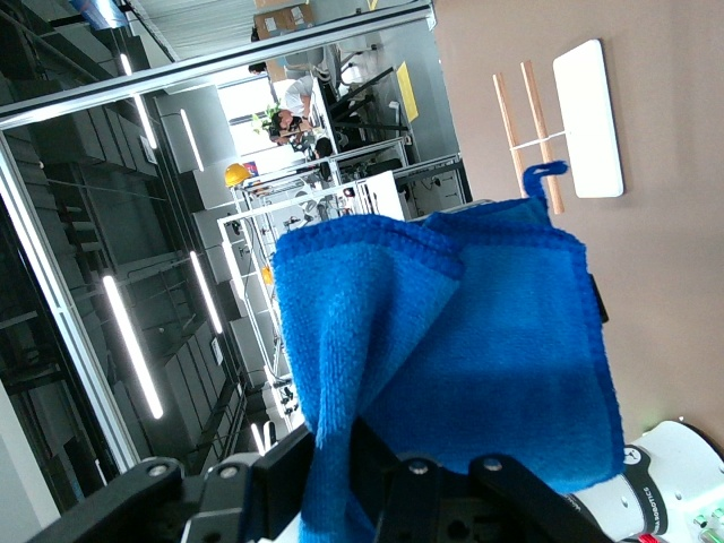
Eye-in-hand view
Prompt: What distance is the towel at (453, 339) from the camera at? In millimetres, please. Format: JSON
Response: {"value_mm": 151}

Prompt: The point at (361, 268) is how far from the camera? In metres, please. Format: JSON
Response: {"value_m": 0.13}

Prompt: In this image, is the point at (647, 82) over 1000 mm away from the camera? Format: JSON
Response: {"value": false}

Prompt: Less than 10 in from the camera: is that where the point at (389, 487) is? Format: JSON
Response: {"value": true}

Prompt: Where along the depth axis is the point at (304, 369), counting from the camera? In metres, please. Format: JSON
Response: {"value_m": 0.14}

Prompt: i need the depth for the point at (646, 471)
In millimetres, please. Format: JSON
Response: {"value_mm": 651}

